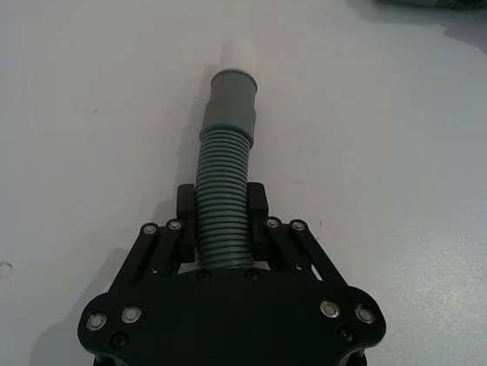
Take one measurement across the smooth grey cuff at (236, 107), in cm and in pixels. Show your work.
Real size ≈ 2.3 cm
Opposite edges: (208, 101), (256, 112)
Size in pixels = √((256 − 208)² + (112 − 101)²) = 49 px
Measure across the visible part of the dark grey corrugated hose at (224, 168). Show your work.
Real size ≈ 2.2 cm
Opposite edges: (197, 168), (247, 169)
Size in pixels = √((247 − 197)² + (169 − 168)²) = 50 px
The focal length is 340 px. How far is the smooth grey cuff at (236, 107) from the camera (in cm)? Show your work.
Distance = focal length × real size / size in pixels = 340 × 2.3 / 49 = 16.0 cm
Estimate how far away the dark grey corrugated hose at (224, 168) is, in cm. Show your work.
Distance = focal length × real size / size in pixels = 340 × 2.2 / 50 = 15.0 cm
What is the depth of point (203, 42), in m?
0.211
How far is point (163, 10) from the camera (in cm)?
22.7
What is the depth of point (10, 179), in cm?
15.4
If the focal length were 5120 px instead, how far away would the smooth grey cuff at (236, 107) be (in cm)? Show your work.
Distance = focal length × real size / size in pixels = 5120 × 2.3 / 49 = 240.3 cm
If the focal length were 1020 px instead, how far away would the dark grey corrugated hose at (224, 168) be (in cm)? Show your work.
Distance = focal length × real size / size in pixels = 1020 × 2.2 / 50 = 44.9 cm
